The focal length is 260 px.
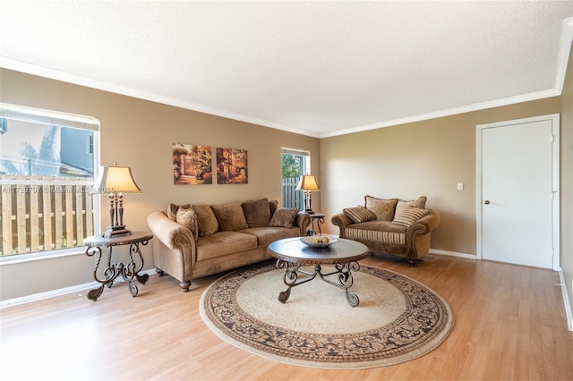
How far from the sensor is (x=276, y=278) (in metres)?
3.21

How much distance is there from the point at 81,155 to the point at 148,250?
1378mm

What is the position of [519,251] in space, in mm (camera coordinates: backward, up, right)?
(-3699, -861, 3273)

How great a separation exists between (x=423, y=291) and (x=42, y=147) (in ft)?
14.3

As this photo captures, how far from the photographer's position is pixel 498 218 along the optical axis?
12.6 ft

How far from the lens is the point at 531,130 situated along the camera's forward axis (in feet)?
11.8

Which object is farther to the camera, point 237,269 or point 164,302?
point 237,269

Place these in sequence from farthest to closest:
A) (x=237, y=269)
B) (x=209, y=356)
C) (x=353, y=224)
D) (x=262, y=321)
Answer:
1. (x=353, y=224)
2. (x=237, y=269)
3. (x=262, y=321)
4. (x=209, y=356)

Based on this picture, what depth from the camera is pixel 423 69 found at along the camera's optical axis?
2730mm

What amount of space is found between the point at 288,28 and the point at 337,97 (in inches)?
65.9

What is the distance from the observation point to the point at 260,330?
2.08 metres

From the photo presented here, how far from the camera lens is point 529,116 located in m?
3.60

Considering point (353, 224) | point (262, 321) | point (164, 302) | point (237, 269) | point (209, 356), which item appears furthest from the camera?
point (353, 224)

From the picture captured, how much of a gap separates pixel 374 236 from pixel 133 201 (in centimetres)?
335

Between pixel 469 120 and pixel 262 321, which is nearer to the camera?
pixel 262 321

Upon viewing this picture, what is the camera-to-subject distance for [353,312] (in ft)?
7.63

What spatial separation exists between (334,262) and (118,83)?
10.4 ft

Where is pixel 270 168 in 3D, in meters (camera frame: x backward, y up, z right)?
(-5.02, 0.42, -0.30)

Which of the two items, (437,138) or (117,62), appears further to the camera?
(437,138)

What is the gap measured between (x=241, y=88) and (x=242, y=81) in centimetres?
23

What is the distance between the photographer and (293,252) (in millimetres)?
2598

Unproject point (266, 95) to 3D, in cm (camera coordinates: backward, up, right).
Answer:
(-350, 127, -27)

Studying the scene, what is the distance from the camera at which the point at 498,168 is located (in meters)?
3.83
